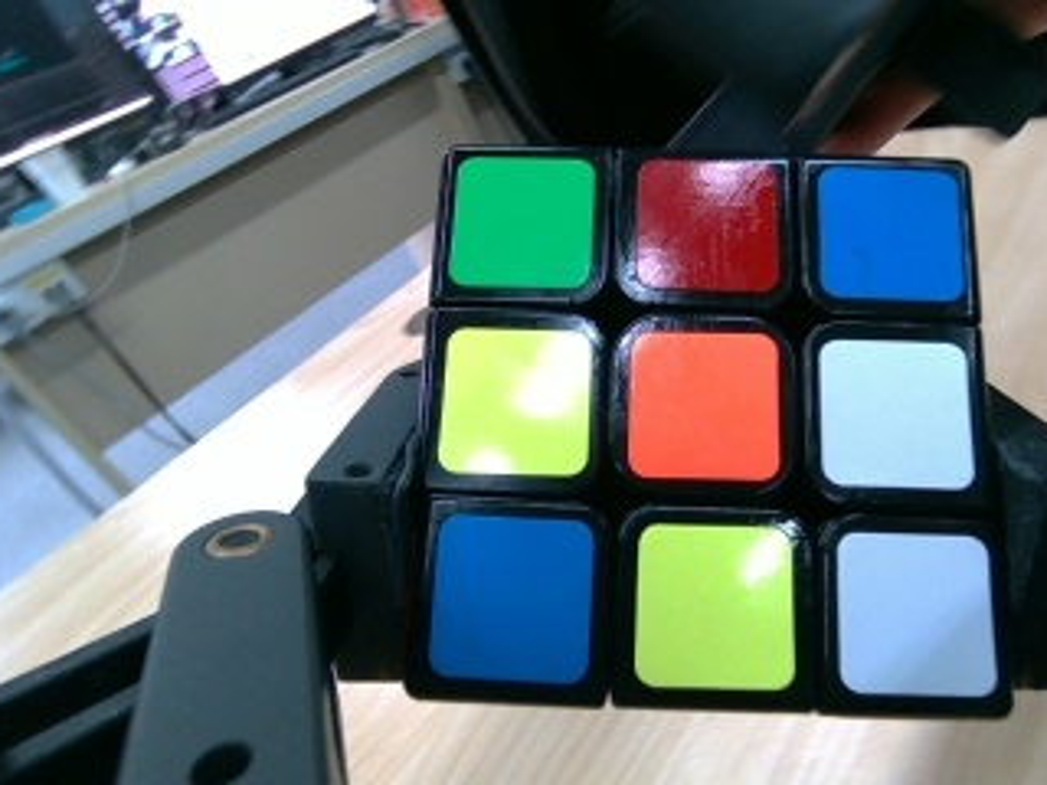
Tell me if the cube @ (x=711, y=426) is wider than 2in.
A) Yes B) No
A

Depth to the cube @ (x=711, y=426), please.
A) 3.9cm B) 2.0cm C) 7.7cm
C

